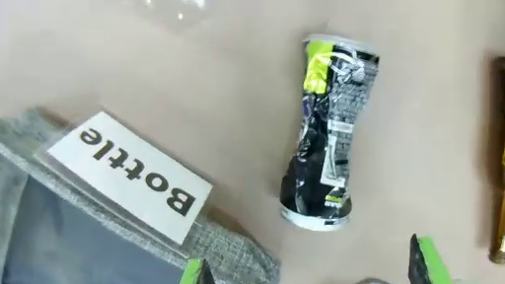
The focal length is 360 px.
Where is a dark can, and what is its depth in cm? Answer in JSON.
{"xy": [327, 141], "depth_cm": 23.9}
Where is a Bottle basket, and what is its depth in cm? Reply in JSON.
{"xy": [236, 253], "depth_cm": 24.9}
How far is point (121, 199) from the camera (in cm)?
20.6
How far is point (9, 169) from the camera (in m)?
0.242
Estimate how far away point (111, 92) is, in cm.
25.7
